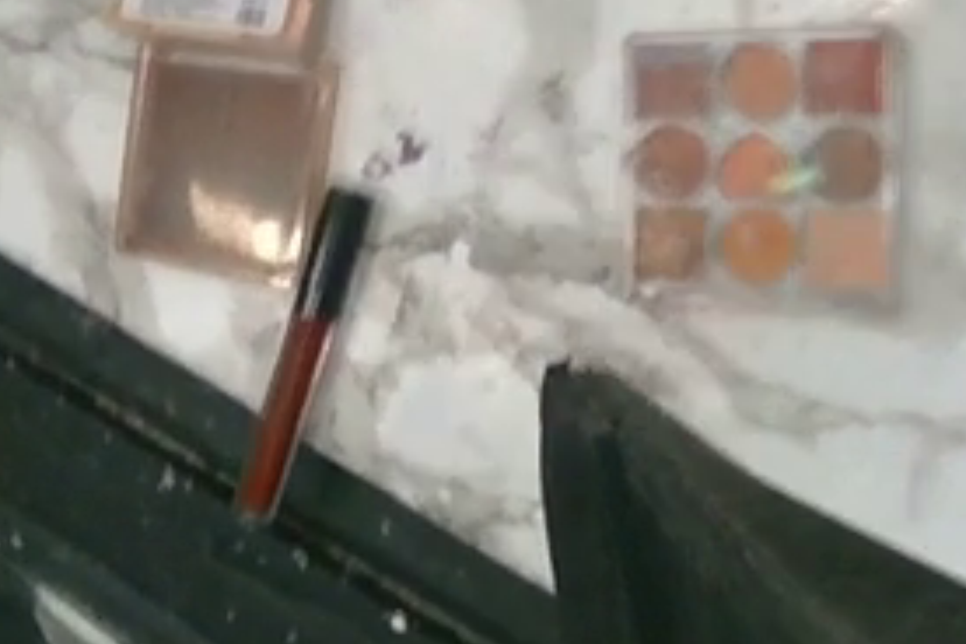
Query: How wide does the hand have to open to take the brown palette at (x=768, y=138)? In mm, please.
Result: Approximately 64 millimetres.
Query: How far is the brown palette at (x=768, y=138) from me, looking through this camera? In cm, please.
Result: 33.6 centimetres, roughly.
